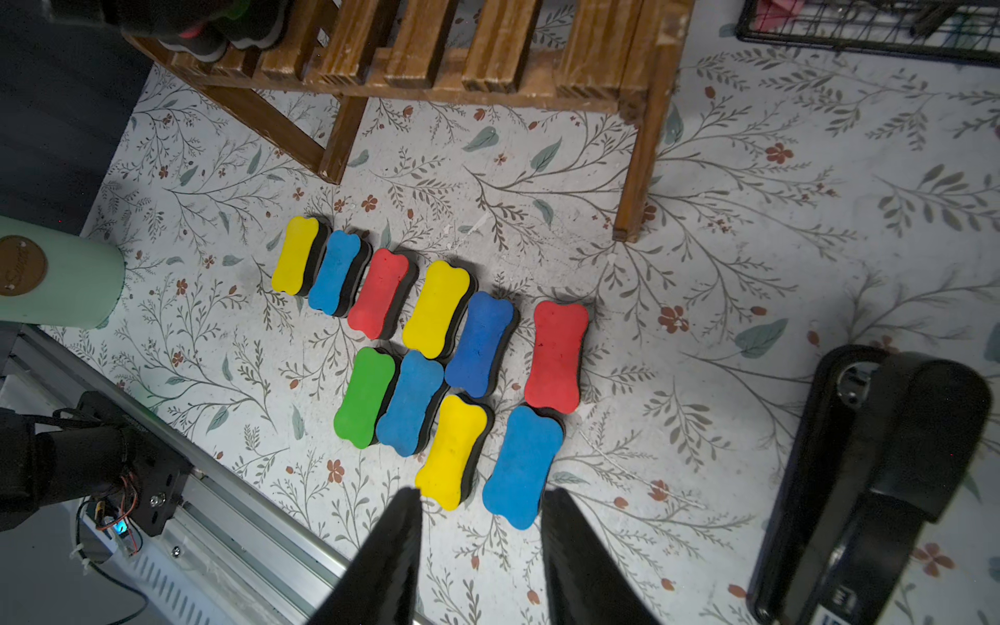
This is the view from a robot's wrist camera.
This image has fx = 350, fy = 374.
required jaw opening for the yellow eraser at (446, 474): 3 centimetres
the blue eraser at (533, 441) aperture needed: 4 centimetres
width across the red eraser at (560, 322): 3 centimetres
